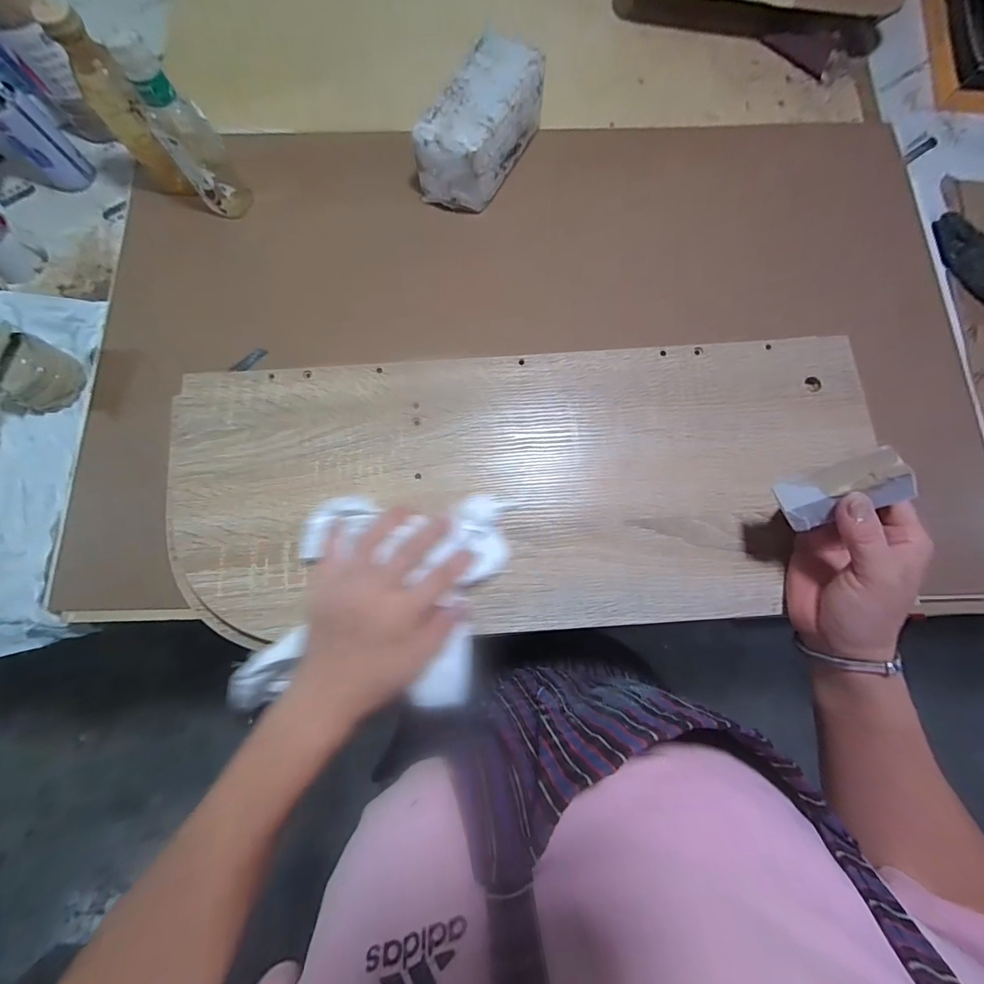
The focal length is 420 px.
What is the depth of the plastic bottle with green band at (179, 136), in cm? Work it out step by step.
Endpoints: (114, 36), (244, 215)
Real span: about 28.3 cm
Span in the image = sqrt((244 - 114)^2 + (215 - 36)^2) = 221 px
Depth = focal length * real span / span in the image = 420 * 28.3 / 221 = 53.8 cm
